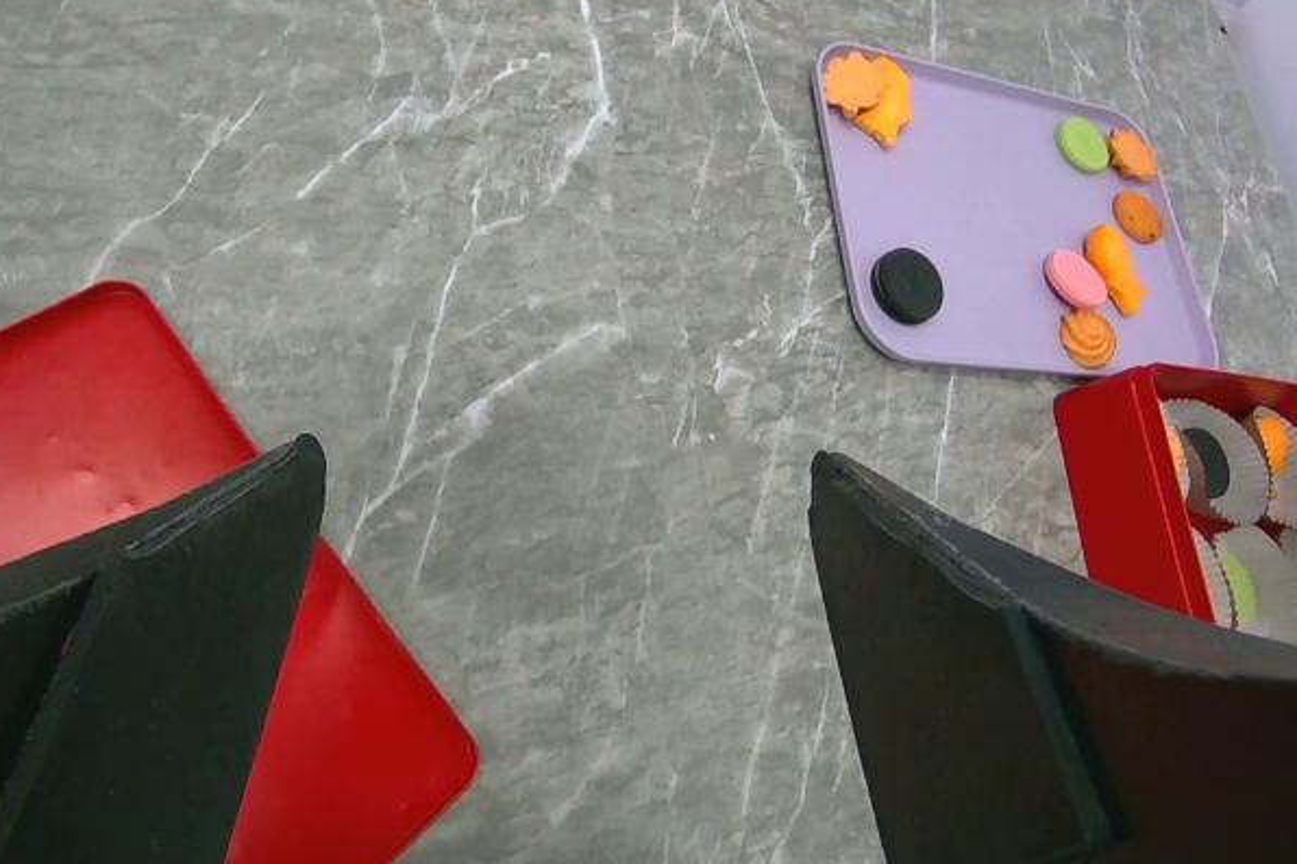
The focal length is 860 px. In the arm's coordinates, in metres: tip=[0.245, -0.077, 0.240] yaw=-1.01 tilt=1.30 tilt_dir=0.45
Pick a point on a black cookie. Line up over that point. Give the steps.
Black cookie: at (908, 284)
Where the gripper would land: (375, 609)
Error right in the picture ≈ 0.278 m
Error up in the picture ≈ 0.198 m
Picture right, in the arm's axes = (cos(yaw), sin(yaw)) = (cos(-1.01), sin(-1.01)) = (0.532, -0.847)
Picture up, in the arm's axes = (-sin(yaw), cos(yaw)) = (0.847, 0.532)
Move = error right × picture right + error up × picture up = 0.278 × (0.532, -0.847) + 0.198 × (0.847, 0.532) = (0.316, -0.130) m
New position = tip + move = (0.245, -0.077) + (0.316, -0.130) = (0.561, -0.207) m
Distance to move = √(0.316² + (-0.130)²) = 0.342 m
Lined up before moving (within 0.02 m)? 0.342 ≥ 0.02, so no
